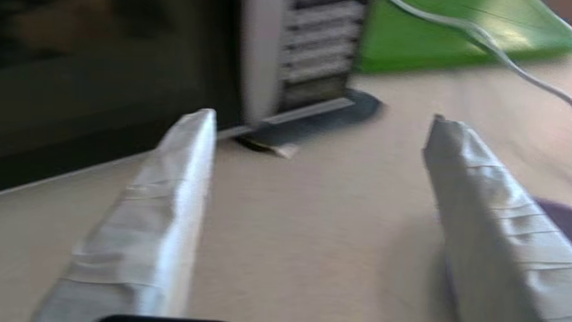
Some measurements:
Prompt: If I drew a straight line from the point at [247, 27] to the green board near [448, 11], how long would it be, in cm?
Response: 44 cm

Prompt: Which one is closer to the lens, the green board near [448, 11] or the point at [24, 149], in this image?
Response: the point at [24, 149]

Prompt: what depth is the point at [306, 32] at
(Unit: cm)
Response: 36 cm

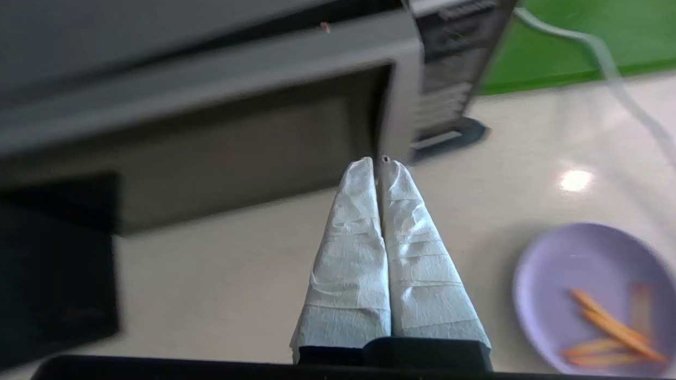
Prompt: If I drew a straight line from the microwave near [208, 134] to the point at [501, 349], how long would it be, in cm?
Response: 42 cm

Prompt: Which one is closer to the lens, the point at [610, 289] or the microwave near [208, 134], in this image?
Response: the microwave near [208, 134]

Prompt: what depth is the point at [501, 349] at
(Unit: cm)
Response: 43 cm

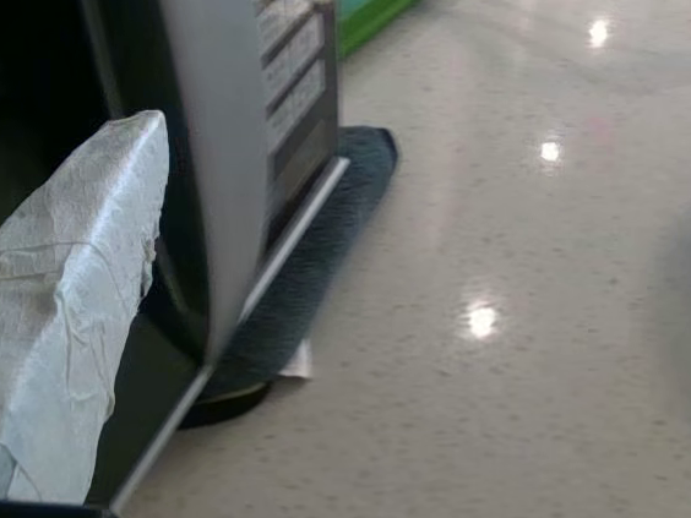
Prompt: If I drew a straight line from the point at [673, 268] to the point at [308, 76], how long would it be, in cm?
Response: 19 cm

Prompt: Which one is closer to the lens, the point at [366, 222] or the point at [308, 76], in this image?
Response: the point at [308, 76]

Prompt: what depth is the point at [656, 82] at
(Unit: cm)
Response: 46 cm

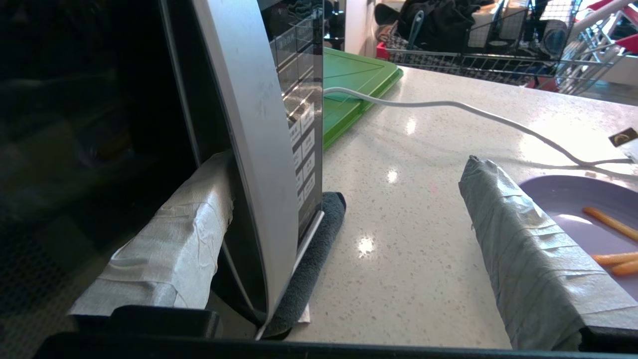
Prompt: If I drew a straight line from the point at [305, 52] to the dark rolled cloth near [319, 234], how long would it be, in cm?
Response: 18 cm

Prompt: Which one is closer to the lens, the dark rolled cloth near [319, 234] or the point at [526, 122], in this image?
Response: the dark rolled cloth near [319, 234]

Prompt: what depth is the point at [409, 87] at
(Unit: cm)
Response: 60 cm

